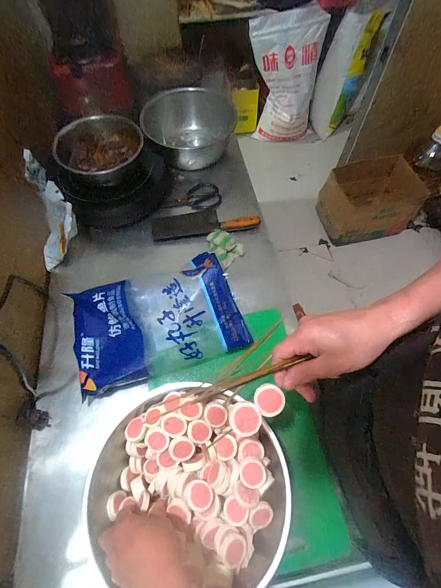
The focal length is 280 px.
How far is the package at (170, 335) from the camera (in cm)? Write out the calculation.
Endpoints: (73, 348), (234, 299)
Physical size ≈ 37.0 cm
Size in pixels = √((234 - 73)² + (348 - 299)²) = 168 px
Distance = focal length × physical size / size in pixels = 280 × 37.0 / 168 = 61.7 cm
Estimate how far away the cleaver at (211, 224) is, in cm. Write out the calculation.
Endpoints: (151, 231), (259, 216)
Physical size ≈ 31.7 cm
Size in pixels = √((259 - 151)² + (231 - 216)²) = 109 px
Distance = focal length × physical size / size in pixels = 280 × 31.7 / 109 = 81.4 cm
